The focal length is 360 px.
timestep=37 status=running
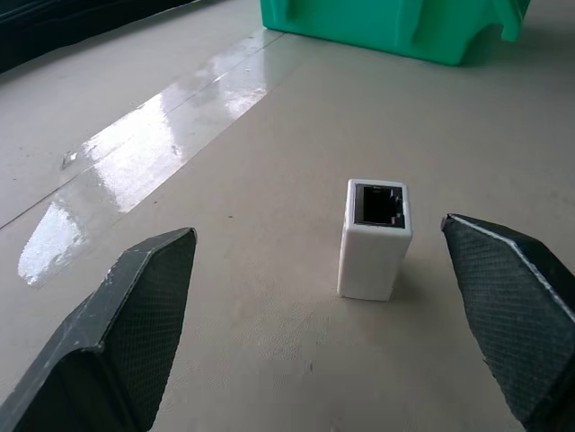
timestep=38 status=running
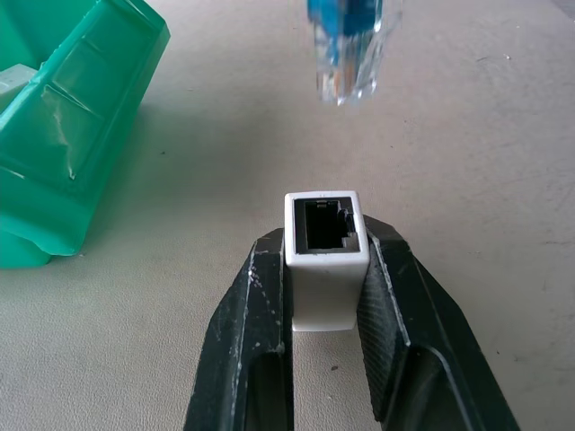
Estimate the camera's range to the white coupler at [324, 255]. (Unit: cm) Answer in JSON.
{"answer_cm": 7.6}

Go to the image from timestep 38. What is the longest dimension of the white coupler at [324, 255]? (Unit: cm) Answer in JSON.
{"answer_cm": 3.7}

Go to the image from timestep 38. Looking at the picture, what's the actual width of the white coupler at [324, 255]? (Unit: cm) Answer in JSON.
{"answer_cm": 1.8}

